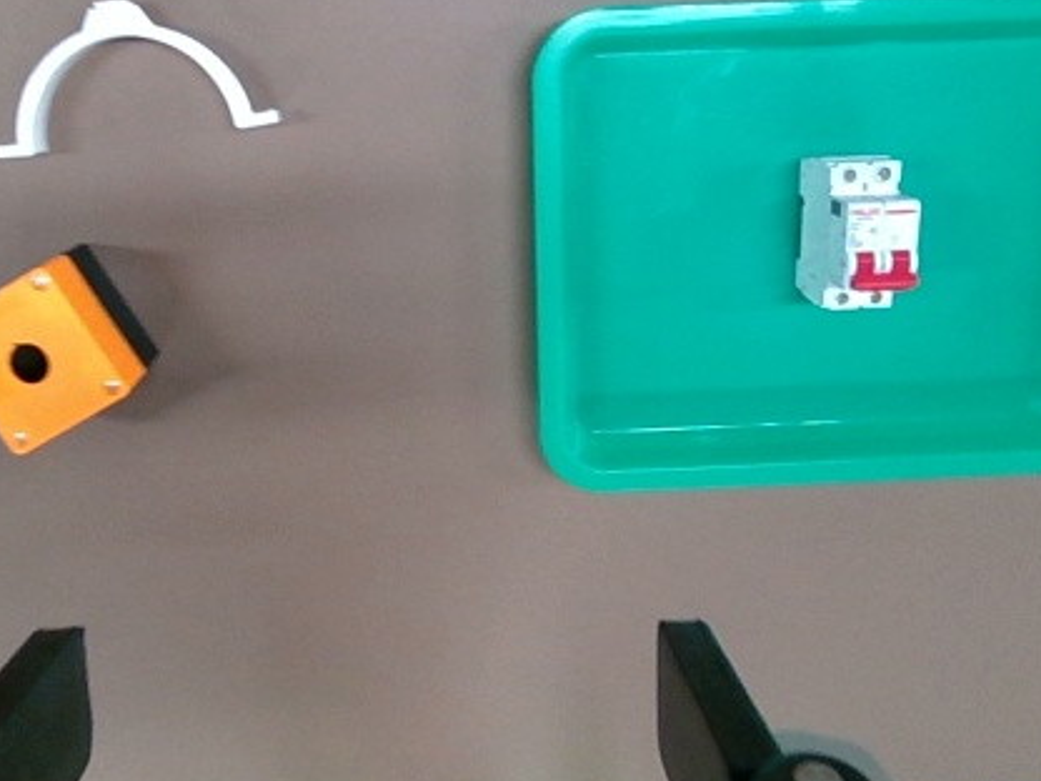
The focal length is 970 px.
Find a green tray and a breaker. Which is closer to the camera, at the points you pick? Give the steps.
Green tray: at (689, 371), depth ≈ 55.4 cm
Breaker: at (862, 221), depth ≈ 46.6 cm
Comparison: 46.6 < 55.4
Closer: breaker
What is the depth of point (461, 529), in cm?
58.0
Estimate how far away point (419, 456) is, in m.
0.568
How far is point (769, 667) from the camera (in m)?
0.603
